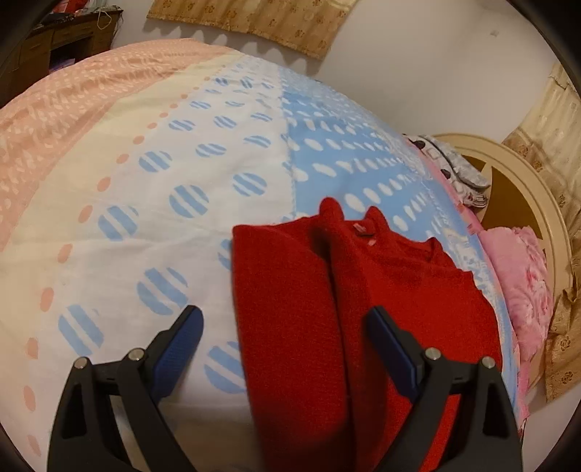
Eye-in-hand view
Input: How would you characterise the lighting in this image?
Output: Soft and fairly even
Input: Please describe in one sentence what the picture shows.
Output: A folded red fabric item lies on a bed with a patterned sheet, with two black gripper fingers in the foreground.
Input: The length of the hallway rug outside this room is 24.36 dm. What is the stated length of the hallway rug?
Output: 24.36 dm
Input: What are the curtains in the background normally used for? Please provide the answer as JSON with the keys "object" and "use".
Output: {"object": "curtains", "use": "covering a window to block light and provide privacy"}
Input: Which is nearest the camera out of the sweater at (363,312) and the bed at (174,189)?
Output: the sweater
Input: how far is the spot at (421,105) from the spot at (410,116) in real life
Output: 18 centimetres
